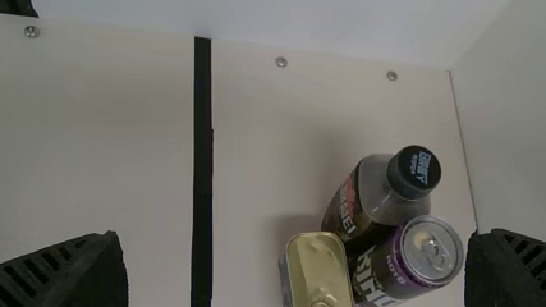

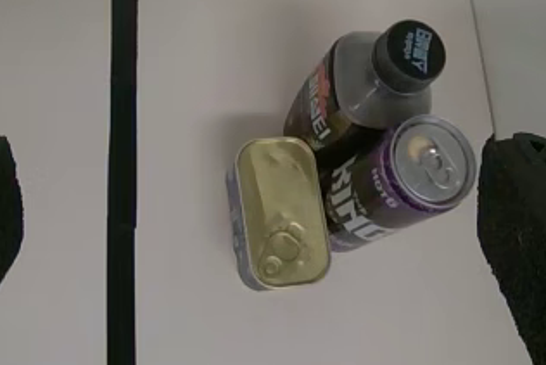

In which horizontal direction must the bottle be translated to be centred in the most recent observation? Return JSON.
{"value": "left"}
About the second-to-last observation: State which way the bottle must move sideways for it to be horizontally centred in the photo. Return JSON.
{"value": "left"}
